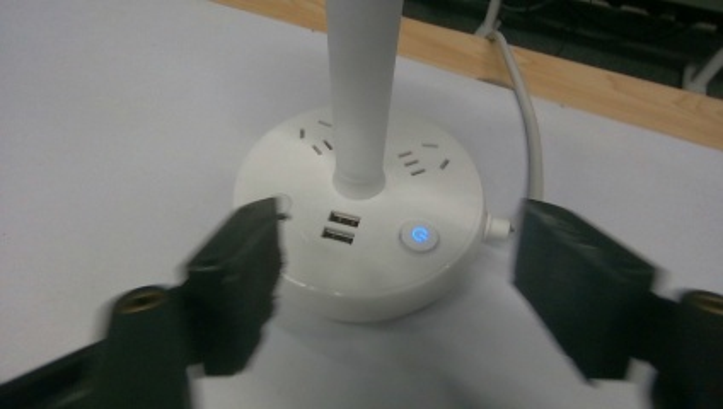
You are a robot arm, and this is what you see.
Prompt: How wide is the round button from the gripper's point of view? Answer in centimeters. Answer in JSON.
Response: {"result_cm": 1.5}

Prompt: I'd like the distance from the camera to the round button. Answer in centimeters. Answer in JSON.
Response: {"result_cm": 15.5}

